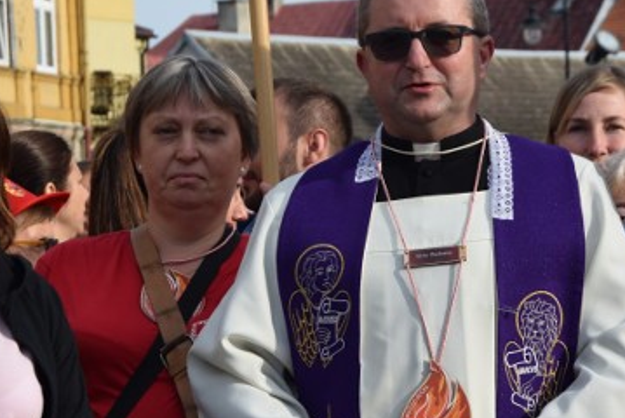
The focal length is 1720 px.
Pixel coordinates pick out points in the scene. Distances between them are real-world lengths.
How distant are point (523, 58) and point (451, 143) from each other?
94.4 ft

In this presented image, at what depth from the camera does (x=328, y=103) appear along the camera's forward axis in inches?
251

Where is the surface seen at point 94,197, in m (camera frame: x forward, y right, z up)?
(5.47, -0.69, 0.04)

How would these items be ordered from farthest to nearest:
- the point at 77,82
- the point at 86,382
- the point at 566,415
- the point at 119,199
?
the point at 77,82 > the point at 119,199 > the point at 86,382 > the point at 566,415

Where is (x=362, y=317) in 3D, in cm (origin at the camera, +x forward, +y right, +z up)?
(388, 11, -25)

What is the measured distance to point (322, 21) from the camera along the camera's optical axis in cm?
6716

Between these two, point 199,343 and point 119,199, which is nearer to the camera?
point 199,343

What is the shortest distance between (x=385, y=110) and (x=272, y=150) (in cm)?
72

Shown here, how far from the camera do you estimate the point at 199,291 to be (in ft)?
14.4

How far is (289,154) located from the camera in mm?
6273

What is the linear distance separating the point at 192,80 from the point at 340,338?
0.97m

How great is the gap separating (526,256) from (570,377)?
0.94ft

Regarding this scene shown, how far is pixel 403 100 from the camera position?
3907 mm

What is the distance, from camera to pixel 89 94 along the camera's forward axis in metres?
34.3

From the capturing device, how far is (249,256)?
4048 millimetres

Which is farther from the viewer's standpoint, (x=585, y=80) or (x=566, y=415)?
(x=585, y=80)

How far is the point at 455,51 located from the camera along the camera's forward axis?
3.88 m

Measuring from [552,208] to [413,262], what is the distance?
13.7 inches

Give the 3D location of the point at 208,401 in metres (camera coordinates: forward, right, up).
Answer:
(3.94, -0.24, -0.44)

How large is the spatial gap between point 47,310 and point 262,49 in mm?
1095

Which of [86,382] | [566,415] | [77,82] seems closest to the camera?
[566,415]

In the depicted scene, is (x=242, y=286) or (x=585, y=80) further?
(x=585, y=80)

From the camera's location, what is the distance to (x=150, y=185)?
4542 millimetres
